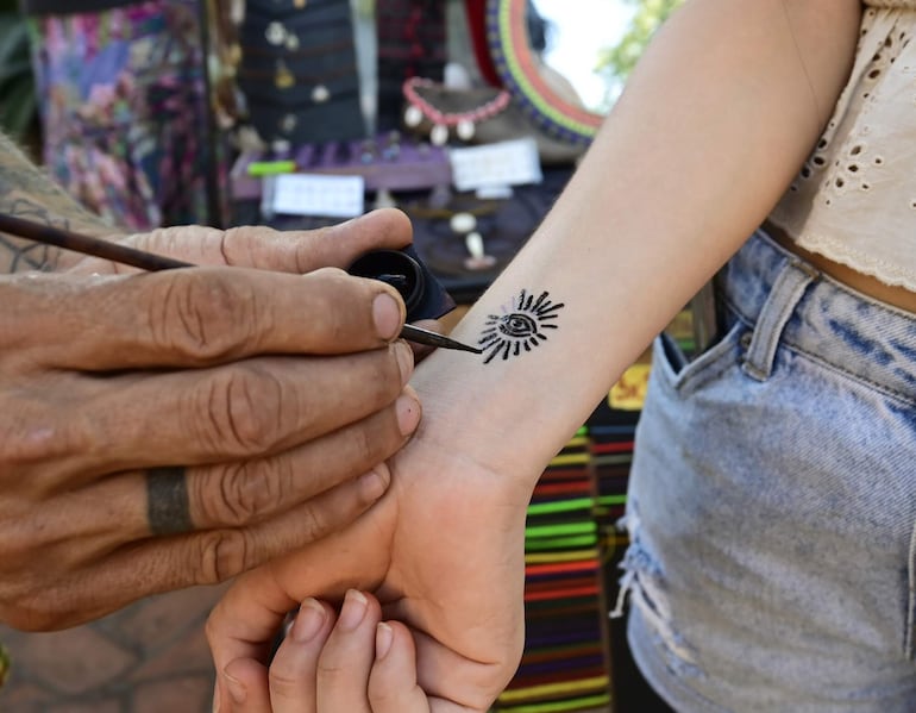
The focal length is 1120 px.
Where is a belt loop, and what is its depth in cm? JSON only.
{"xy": [776, 317], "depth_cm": 47.1}
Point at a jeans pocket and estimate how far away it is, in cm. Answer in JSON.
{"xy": [698, 364], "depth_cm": 50.5}
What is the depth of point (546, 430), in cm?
45.4
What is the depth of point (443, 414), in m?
0.461
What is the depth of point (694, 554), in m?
0.525
